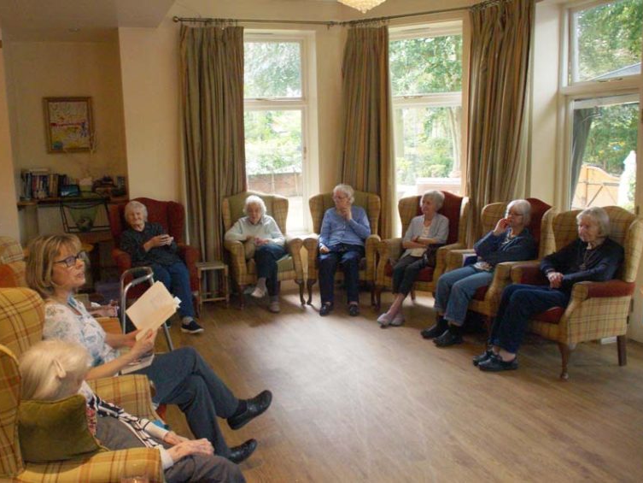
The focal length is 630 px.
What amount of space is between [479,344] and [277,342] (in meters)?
1.45

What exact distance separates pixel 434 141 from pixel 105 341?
4.20 m

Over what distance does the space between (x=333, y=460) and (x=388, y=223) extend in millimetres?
3399

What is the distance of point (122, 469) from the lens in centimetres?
167

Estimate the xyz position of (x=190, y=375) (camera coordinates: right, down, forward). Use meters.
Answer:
(-0.55, 0.56, 2.66)

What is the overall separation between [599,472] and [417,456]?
0.78 m

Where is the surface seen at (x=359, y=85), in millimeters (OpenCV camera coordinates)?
(363, -1474, 5952)

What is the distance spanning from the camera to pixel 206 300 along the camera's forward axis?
576 cm

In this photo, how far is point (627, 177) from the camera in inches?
178

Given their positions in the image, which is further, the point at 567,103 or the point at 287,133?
the point at 287,133

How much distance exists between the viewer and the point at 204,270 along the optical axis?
5.63 metres

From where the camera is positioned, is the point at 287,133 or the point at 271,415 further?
the point at 287,133

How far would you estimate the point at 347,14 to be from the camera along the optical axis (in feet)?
19.8

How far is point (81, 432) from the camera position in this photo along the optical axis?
1.64 meters

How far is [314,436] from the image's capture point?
3.13 metres

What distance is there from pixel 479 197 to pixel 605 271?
5.60 feet

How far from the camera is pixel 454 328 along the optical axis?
177 inches

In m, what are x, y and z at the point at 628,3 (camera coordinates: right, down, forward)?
(2.17, -1.68, 4.45)

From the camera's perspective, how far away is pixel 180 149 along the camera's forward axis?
576 centimetres

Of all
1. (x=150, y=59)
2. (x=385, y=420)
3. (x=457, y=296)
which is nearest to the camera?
(x=385, y=420)

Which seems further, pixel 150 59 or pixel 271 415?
pixel 150 59

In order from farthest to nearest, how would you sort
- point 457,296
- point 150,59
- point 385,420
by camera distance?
point 150,59 → point 457,296 → point 385,420

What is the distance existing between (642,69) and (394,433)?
2.99 meters
